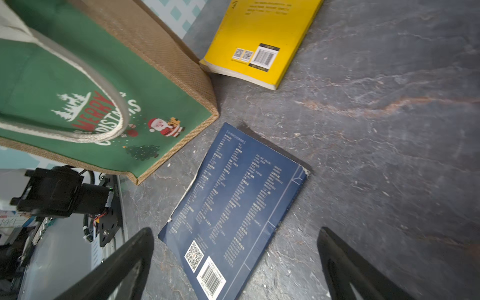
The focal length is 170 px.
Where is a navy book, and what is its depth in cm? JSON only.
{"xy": [217, 231], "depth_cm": 20.7}
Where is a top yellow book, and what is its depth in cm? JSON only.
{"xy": [262, 29], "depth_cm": 26.5}
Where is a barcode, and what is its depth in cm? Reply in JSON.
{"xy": [210, 278], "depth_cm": 19.3}
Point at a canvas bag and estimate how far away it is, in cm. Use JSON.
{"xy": [50, 97], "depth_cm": 21.0}
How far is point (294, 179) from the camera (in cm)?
18.0
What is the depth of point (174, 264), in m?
0.243
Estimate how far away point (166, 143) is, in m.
0.330
